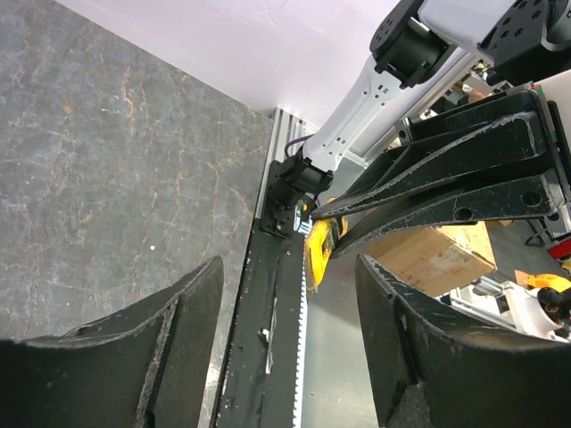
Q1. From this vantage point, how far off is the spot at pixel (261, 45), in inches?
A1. Roughly 31.4 in

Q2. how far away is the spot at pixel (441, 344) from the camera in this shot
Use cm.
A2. Roughly 7.5 cm

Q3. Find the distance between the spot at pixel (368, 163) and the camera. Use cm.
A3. Roughly 101.0 cm

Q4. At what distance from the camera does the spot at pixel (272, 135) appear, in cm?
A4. Roughly 85.2 cm

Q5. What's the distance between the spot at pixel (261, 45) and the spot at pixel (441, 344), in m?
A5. Roughly 0.841 m

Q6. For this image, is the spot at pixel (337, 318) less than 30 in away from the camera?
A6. Yes

